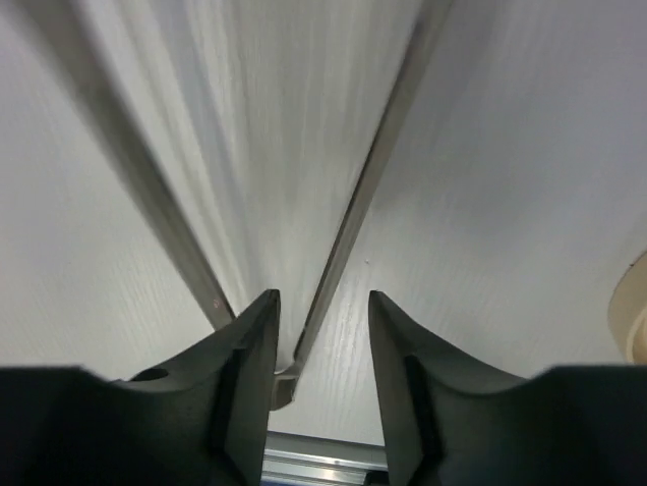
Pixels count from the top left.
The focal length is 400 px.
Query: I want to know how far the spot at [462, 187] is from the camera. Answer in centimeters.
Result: 16.0
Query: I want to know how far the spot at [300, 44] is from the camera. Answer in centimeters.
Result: 13.5
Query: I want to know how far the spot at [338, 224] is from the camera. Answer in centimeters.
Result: 17.7
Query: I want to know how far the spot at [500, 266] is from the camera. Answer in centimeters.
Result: 18.1
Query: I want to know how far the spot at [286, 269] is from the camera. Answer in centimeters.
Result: 19.6
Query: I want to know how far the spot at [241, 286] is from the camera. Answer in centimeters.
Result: 20.7
